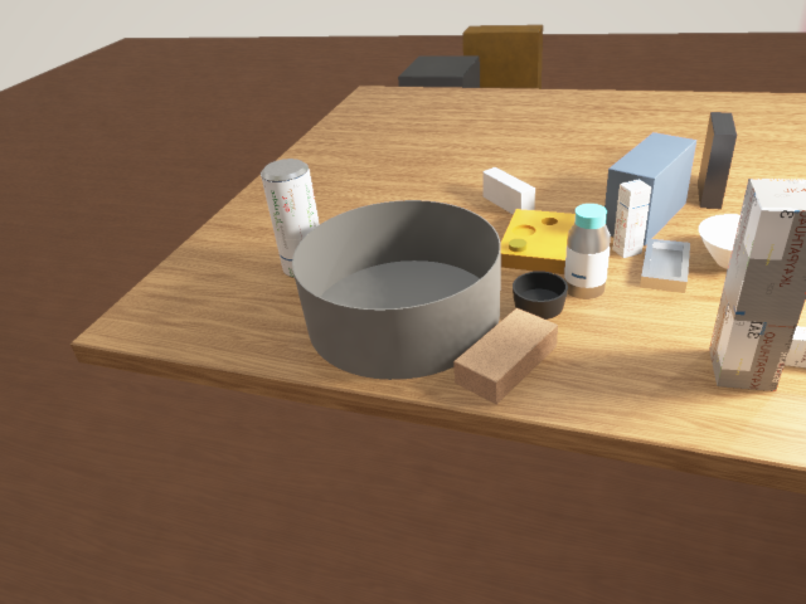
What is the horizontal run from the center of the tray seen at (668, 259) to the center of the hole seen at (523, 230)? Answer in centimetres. 16.5 cm.
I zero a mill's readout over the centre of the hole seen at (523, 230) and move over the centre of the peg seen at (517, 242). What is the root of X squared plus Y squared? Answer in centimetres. 4.0 cm.
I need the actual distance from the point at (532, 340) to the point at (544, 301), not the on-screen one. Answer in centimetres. 6.8 cm.
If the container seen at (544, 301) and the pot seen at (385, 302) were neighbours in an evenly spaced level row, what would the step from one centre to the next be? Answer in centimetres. 14.6 cm.
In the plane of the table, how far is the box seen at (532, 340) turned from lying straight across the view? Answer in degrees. 48°.
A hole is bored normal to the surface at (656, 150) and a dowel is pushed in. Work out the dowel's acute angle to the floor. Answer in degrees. 90°.
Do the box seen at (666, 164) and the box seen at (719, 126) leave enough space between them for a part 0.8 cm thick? Yes.
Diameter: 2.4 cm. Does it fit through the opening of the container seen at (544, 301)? Yes.
